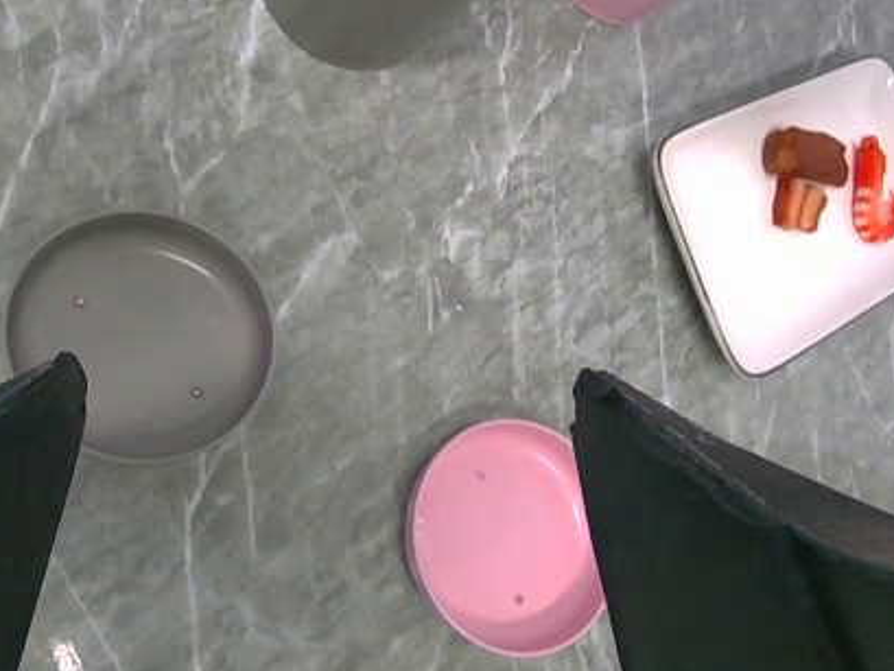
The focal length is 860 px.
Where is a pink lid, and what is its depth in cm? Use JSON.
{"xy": [501, 556], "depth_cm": 43.2}
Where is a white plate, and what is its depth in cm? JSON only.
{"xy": [779, 289], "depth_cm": 54.1}
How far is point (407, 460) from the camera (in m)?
0.431
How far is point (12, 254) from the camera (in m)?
0.367
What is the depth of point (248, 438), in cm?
39.8
